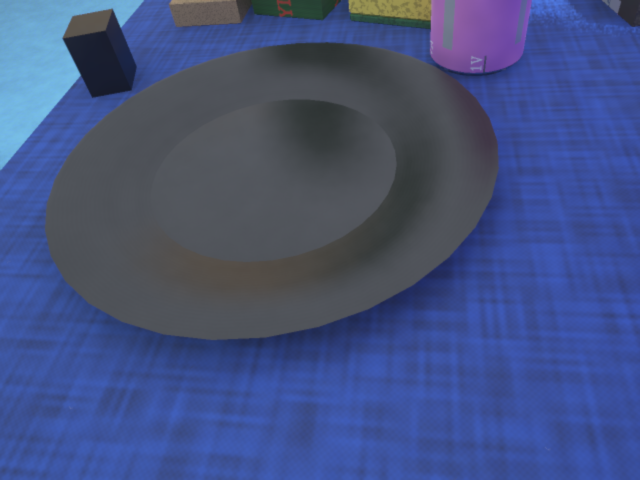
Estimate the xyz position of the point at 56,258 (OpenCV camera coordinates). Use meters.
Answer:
(-0.136, 0.010, 0.267)

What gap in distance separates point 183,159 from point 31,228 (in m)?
0.100

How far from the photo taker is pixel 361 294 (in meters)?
0.229

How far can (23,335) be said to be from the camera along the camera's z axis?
10.20 inches

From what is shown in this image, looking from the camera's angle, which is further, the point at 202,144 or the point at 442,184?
the point at 202,144

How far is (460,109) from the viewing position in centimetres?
31.5

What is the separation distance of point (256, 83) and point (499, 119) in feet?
0.566

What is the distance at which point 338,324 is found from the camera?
9.45 inches

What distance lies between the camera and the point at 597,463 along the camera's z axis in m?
0.186

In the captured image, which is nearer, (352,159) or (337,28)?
(352,159)

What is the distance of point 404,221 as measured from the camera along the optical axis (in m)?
0.265

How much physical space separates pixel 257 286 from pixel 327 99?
0.170 metres

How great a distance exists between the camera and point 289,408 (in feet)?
0.705

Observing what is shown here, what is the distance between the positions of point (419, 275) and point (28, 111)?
7.196ft

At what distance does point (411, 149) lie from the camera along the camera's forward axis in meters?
0.309

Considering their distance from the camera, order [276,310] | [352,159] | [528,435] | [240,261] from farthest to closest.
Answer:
[352,159]
[240,261]
[276,310]
[528,435]

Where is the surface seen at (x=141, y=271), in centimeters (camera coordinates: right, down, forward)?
(-9.0, 1.6, 26.2)

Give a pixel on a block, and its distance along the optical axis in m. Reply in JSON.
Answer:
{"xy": [100, 52], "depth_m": 0.391}
